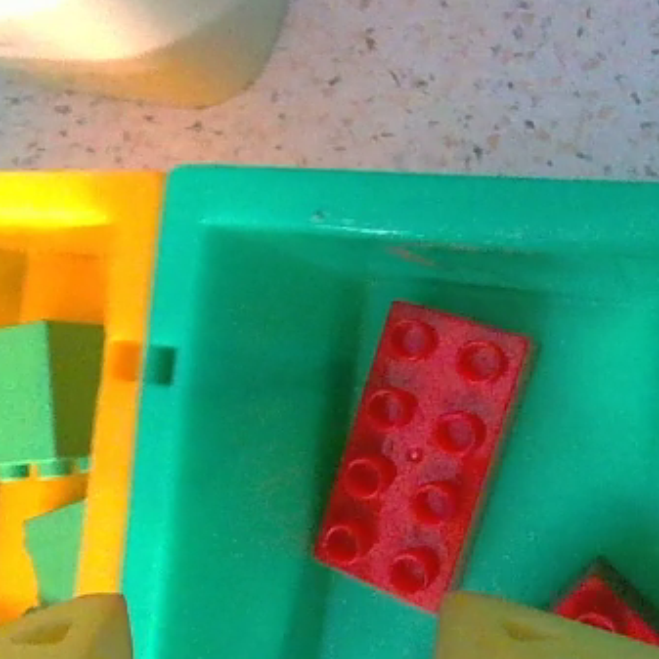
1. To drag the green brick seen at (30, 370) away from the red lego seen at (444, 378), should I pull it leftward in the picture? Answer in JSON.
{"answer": "yes"}
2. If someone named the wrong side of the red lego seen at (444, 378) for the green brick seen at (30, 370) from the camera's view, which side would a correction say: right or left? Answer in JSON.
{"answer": "left"}
